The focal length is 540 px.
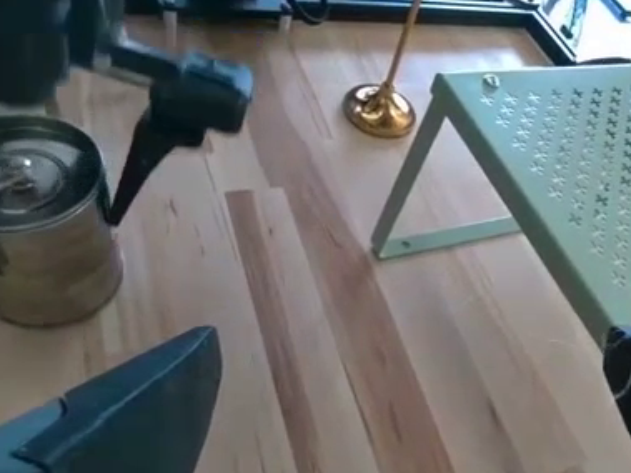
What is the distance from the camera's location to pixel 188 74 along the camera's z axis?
0.245 metres

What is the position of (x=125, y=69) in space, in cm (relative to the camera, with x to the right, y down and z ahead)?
(-8.4, -7.5, 25.2)

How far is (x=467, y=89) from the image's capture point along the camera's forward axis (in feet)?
0.876

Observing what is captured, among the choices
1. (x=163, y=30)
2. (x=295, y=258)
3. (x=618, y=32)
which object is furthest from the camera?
(x=618, y=32)

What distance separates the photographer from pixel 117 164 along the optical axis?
40.1cm

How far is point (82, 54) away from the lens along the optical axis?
24.6cm

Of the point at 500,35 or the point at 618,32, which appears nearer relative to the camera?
the point at 500,35

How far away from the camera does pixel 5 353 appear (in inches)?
11.98

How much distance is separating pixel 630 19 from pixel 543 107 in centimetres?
312.2

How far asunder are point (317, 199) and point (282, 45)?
193mm

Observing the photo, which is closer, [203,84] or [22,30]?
[22,30]

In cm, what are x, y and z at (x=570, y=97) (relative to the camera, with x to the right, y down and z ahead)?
(14.0, -7.6, 28.3)

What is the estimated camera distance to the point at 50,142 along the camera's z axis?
0.953 ft

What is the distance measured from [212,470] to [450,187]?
283 mm

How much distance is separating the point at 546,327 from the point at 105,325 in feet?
0.957

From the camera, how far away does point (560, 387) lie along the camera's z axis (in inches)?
13.52

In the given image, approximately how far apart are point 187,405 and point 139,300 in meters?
0.259

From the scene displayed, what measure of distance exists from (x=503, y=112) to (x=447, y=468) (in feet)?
0.657

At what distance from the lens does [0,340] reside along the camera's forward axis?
0.308 metres

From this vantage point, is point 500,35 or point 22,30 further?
point 500,35

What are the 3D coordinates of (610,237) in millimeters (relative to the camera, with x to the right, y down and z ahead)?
(128, 0, 220)

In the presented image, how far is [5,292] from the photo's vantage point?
29.2 centimetres

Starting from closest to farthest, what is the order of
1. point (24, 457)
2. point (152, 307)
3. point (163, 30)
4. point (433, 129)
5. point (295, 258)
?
point (24, 457)
point (433, 129)
point (152, 307)
point (295, 258)
point (163, 30)
